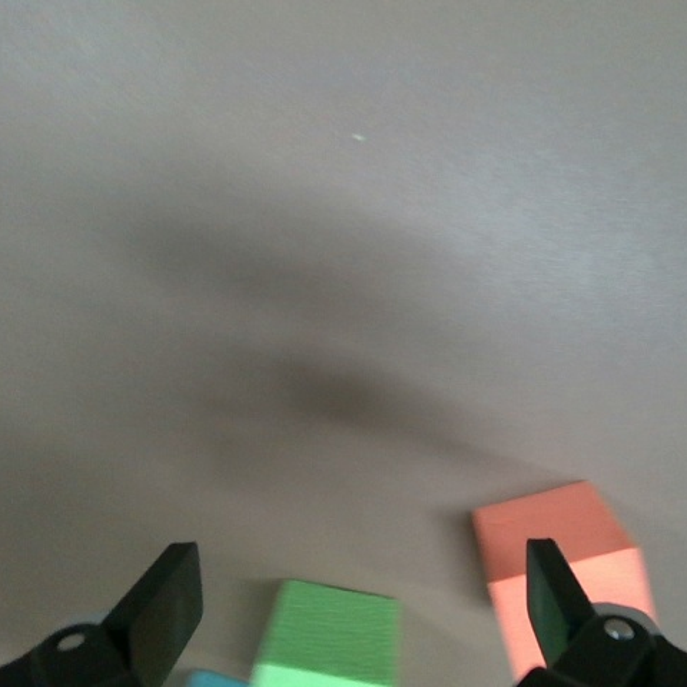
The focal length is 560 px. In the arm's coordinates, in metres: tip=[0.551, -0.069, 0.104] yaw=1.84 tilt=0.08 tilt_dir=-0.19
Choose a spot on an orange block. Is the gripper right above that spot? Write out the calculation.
Orange block: at (614, 577)
Going straight down, the gripper lands at: (384, 427)
Error right in the image ≈ 0.090 m
Error up in the image ≈ -0.035 m
Image right, in the arm's axes = (cos(yaw), sin(yaw)) = (cos(1.84), sin(1.84)) = (-0.266, 0.964)
Image up, in the arm's axes = (-sin(yaw), cos(yaw)) = (-0.964, -0.266)
Move = error right × image right + error up × image up = 0.090 × (-0.266, 0.964) + (-0.035) × (-0.964, -0.266) = (0.010, 0.096) m
Goal = tip + move = (0.551, -0.069) + (0.010, 0.096) = (0.561, 0.027) m
Distance to move = √(0.010² + 0.096²) = 0.097 m
Lined up (within 0.02 m)? 0.097 ≥ 0.02, so no
